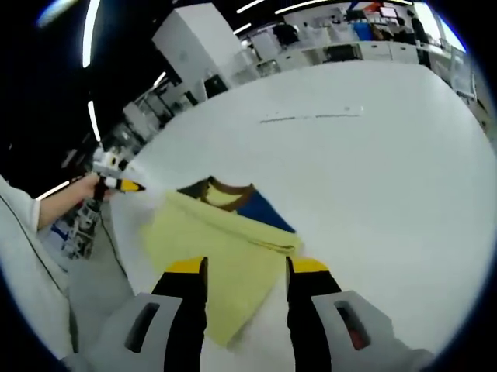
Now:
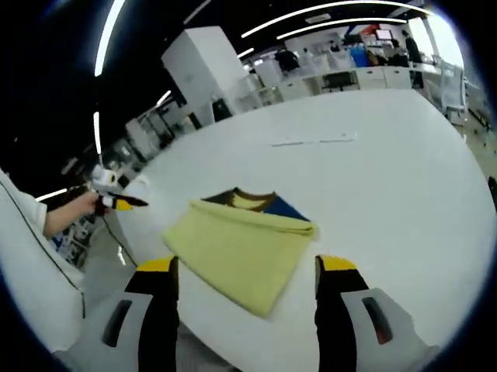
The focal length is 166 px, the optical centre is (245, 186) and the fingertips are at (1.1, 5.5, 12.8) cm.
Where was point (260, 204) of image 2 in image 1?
[235, 199]
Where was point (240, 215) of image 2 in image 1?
[210, 214]
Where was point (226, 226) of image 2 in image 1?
[197, 227]
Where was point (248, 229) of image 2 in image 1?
[216, 233]
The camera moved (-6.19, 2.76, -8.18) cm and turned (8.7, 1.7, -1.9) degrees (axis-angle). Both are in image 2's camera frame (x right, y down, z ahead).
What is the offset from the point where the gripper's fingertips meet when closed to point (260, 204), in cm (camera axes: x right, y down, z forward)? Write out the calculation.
In image 1: (235, 199)
Lens distortion: small
With the camera's turn undone = (235, 199) rotated by (-8.7, -1.7, 1.9) degrees = (229, 224)
Disparity in x = 229 - 260 = -31 px
Pixels from centre = 229 - 245 = -16 px
Depth = (focal length * move right - pixels from centre * move ahead) / disparity = (166 * (-6.19) - (-16) * (-8.18)) / (-31) = (-1027.54 - 130.88) / (-31) = -1158.42 / (-31) = 37.4 cm
Right of the camera = (x - centre x) * depth / focal length = (260 - 245) * 37.4 / 166 = 3.4 cm
Down from the camera = (y - centre y) * depth / focal length = (204 - 186) * 37.4 / 166 = 4.1 cm
From the fingertips = (right, down, depth) - fingertips = (3.4, 4.1, 37.4) - (1.1, 5.5, 12.8) = (2.3, -1.4, 24.6) cm
Would the fingertips close on that exact spot? no
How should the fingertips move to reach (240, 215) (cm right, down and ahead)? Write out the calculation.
In image 1: (210, 214)
Lens distortion: small
With the camera's turn undone = (210, 214) rotated by (-8.7, -1.7, 1.9) degrees = (202, 240)
Disparity in x = 202 - 240 = -38 px
Pixels from centre = 202 - 245 = -43 px
Depth = (focal length * move right - pixels from centre * move ahead) / disparity = (166 * (-6.19) - (-43) * (-8.18)) / (-38) = (-1027.54 - 351.74) / (-38) = -1379.28 / (-38) = 36.3 cm
Right of the camera = (x - centre x) * depth / focal length = (240 - 245) * 36.3 / 166 = -1.1 cm
Down from the camera = (y - centre y) * depth / focal length = (215 - 186) * 36.3 / 166 = 6.3 cm
From the fingertips = (right, down, depth) - fingertips = (-1.1, 6.3, 36.3) - (1.1, 5.5, 12.8) = (-2.2, 0.8, 23.5) cm
Would the fingertips close on that exact spot? no
